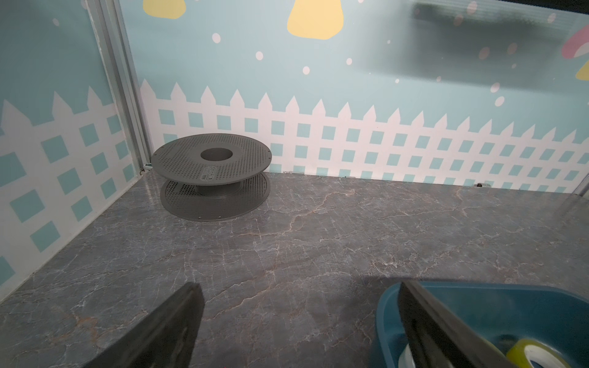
Query: Is the tape roll at pixel <528, 351> at a distance of less than 6 in from the tips of the gripper fingers? (Y/N)
Result: N.
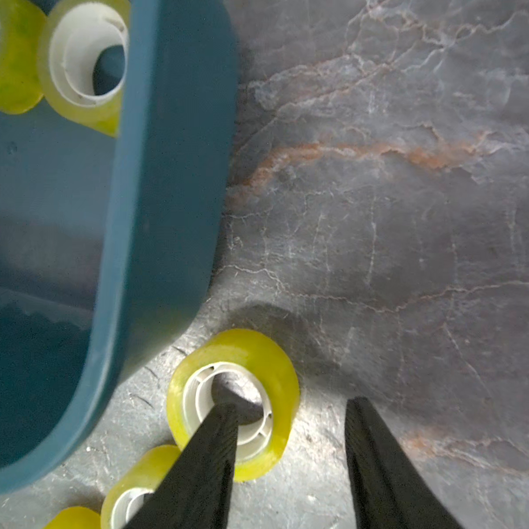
Query: Is the yellow roll at pixel <87, 26> at a distance of less than 9 in from the tips of the gripper fingers? (Y/N)
Result: Y.
